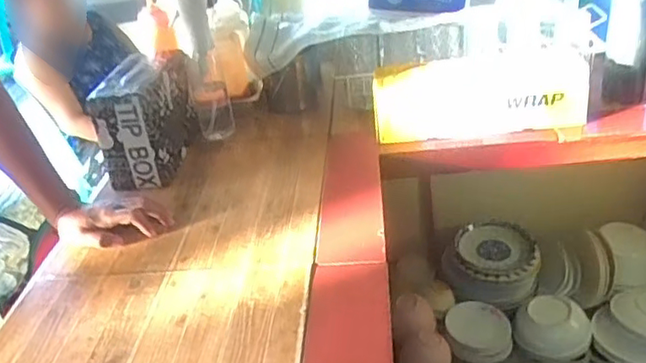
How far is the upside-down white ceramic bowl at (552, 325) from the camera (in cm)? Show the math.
Endpoints: (513, 328), (591, 328)
Actual size ~ 18.8 cm
Apparent size = 591 - 513 = 78 px
Focal length ~ 610 px
Distance = focal length * actual size / apparent size = 610 * 18.8 / 78 = 147.0 cm
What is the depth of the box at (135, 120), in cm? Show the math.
Endpoints: (138, 53), (138, 190)
Actual size ~ 26.3 cm
Apparent size = 190 - 53 = 137 px
Distance = focal length * actual size / apparent size = 610 * 26.3 / 137 = 117.1 cm
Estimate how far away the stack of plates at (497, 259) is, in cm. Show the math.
Endpoints: (440, 265), (541, 265)
Actual size ~ 26.3 cm
Apparent size = 541 - 440 = 101 px
Distance = focal length * actual size / apparent size = 610 * 26.3 / 101 = 158.8 cm
